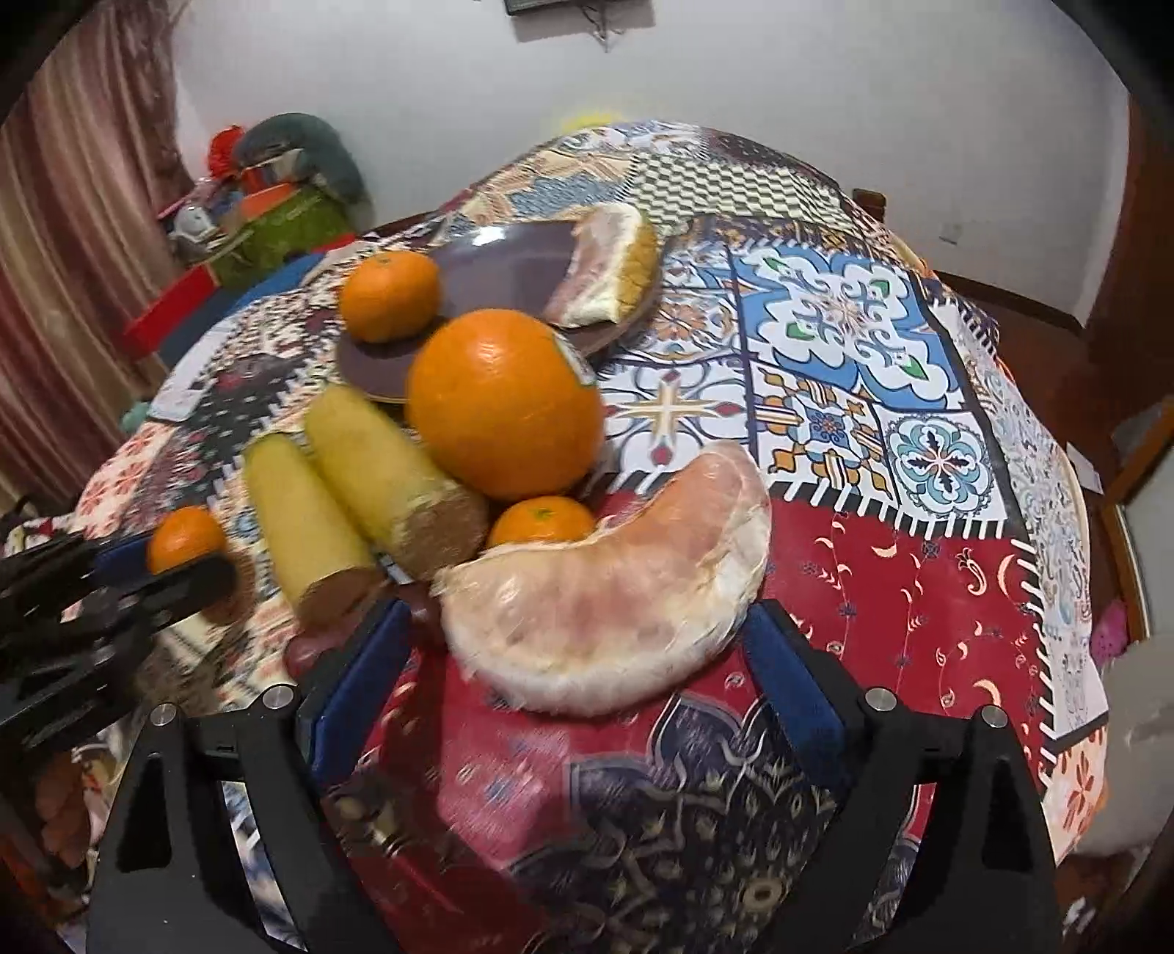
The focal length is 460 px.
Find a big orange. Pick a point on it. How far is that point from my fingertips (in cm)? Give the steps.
Where the fingertips would meet: at (577, 612), depth ≈ 12.9 cm
Big orange: at (504, 403), depth ≈ 12.2 cm
Ahead = object depth - fingertip depth = 12.2 - 12.9 = -0.7 cm
Right of the fingertips ≈ -2.0 cm
Down from the fingertips ≈ -5.9 cm
Distance = √(ahead² + right² + down²) = √((-0.7)² + (-2.0)² + (-5.9)²) = 6.3 cm
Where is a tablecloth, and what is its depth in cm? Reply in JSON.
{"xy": [917, 610], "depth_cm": 12.0}
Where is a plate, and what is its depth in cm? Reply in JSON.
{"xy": [506, 267], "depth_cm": 27.9}
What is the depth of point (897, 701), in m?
0.062
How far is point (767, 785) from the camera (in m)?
0.088
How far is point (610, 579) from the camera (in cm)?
10.9
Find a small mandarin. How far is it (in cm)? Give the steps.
Location: (541, 520)
Edges: (493, 524), (594, 516)
Span in pixels = √((594 - 493)² + (524 - 516)²) = 101 px
True span ≈ 3.0 cm
Depth = focal length × true span / span in pixels = 460 × 3.0 / 101 = 13.7 cm
